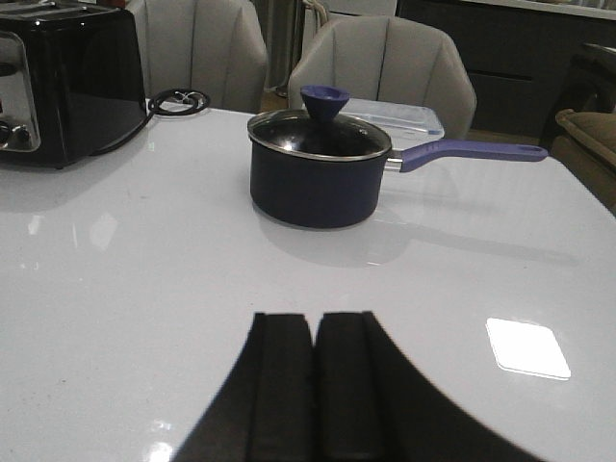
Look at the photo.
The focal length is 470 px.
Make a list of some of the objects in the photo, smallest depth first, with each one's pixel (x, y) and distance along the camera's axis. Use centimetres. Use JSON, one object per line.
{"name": "dark blue saucepan", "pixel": [317, 166], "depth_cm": 49.4}
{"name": "black toaster", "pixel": [71, 87], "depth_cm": 58.2}
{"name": "gray upholstered chair", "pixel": [396, 60], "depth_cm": 133.0}
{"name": "brown cushion", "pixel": [596, 132], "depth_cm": 139.3}
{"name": "gray upholstered chair", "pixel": [585, 144], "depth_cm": 141.0}
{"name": "gray upholstered chair", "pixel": [217, 48], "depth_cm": 151.7}

